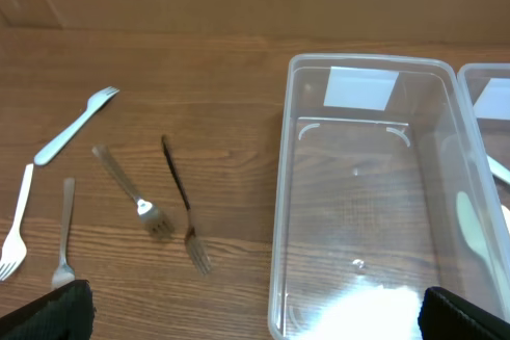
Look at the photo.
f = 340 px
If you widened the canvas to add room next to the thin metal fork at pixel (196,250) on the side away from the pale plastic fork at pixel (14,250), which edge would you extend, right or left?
Right.
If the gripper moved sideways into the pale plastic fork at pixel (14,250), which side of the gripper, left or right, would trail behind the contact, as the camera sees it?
Right.
